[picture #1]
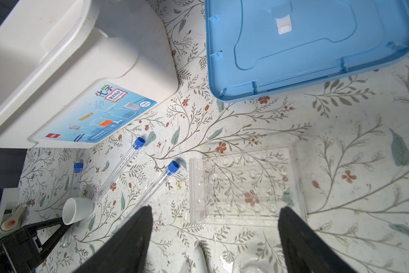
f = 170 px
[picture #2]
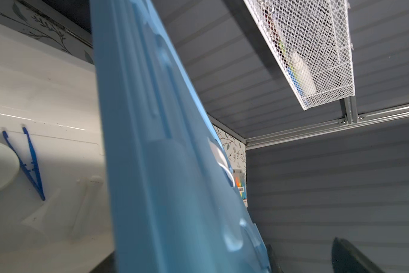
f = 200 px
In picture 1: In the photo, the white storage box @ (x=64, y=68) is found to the left of the gripper.
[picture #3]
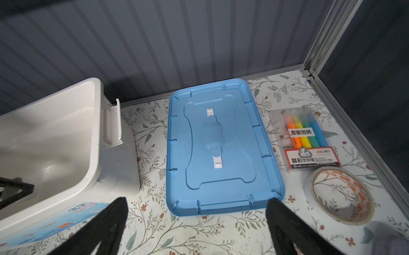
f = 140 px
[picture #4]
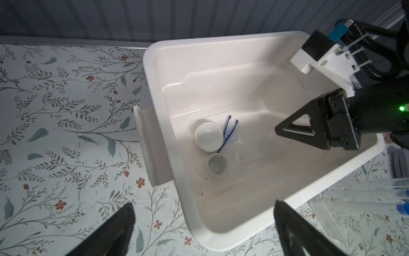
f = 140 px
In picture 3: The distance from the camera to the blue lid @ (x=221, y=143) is 14.1 inches.
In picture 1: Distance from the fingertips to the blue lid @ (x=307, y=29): 9.8 inches.
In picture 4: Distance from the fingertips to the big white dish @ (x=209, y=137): 9.2 inches.
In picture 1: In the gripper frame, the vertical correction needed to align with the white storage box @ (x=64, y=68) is 2.2 inches up.
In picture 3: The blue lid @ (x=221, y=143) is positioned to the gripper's right.
